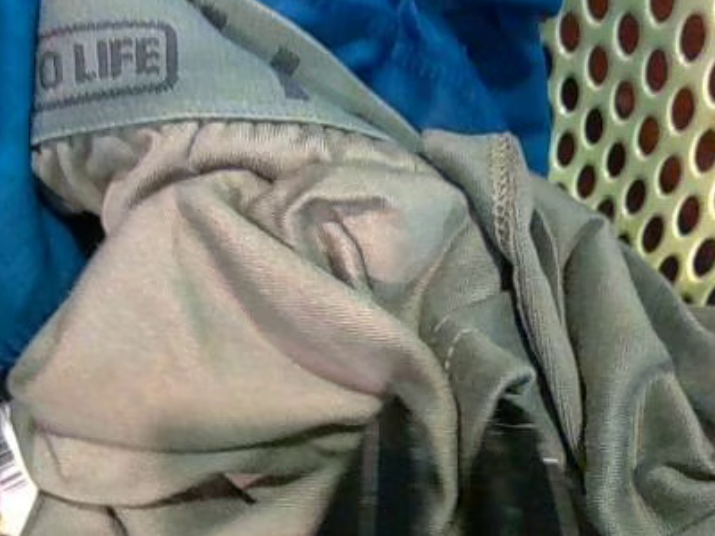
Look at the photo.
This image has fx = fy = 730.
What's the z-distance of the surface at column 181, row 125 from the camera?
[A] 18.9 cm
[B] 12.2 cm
[B]

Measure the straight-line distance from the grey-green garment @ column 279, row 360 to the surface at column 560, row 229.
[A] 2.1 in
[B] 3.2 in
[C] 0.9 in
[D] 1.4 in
[A]

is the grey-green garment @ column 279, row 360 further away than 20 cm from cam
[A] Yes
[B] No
[B]

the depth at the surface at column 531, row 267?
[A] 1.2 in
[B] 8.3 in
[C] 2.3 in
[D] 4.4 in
[D]

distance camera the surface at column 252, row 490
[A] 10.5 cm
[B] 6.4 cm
[A]

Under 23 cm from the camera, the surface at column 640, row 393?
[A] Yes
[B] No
[A]

